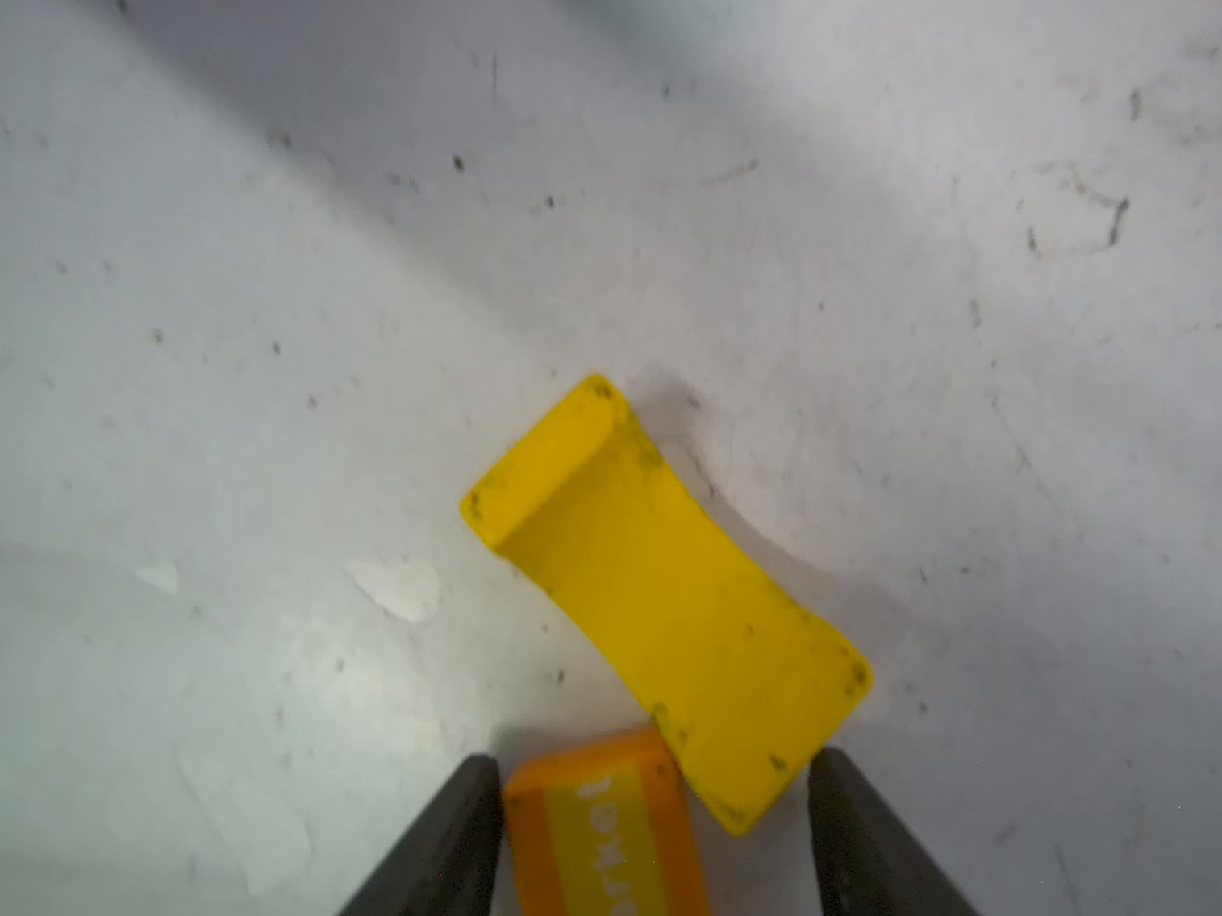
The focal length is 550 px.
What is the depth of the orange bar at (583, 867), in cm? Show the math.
Physical size ≈ 2.8 cm
Edges: (516, 881), (693, 845)
Size in pixels = √((693 - 516)² + (881 - 845)²) = 181 px
Depth = focal length × physical size / size in pixels = 550 × 2.8 / 181 = 8.5 cm
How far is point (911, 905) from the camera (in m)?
0.061
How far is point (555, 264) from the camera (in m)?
0.113
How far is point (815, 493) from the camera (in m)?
0.108
